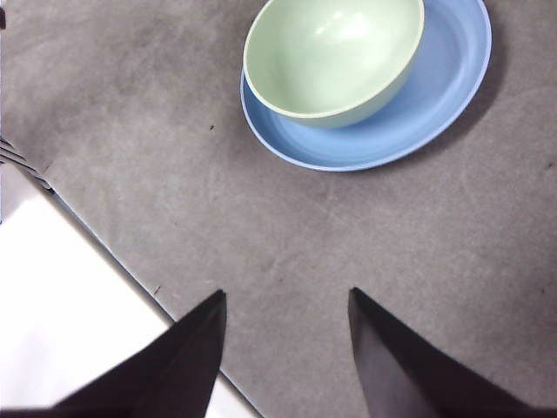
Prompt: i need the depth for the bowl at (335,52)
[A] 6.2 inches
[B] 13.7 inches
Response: [B]

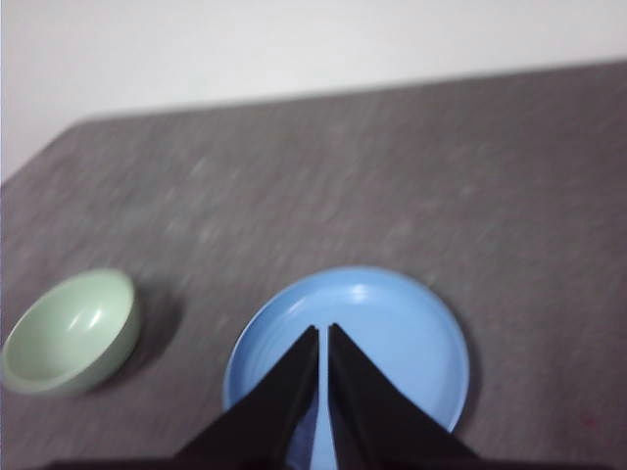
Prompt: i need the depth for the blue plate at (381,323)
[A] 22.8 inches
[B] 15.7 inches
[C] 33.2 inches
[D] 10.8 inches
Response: [B]

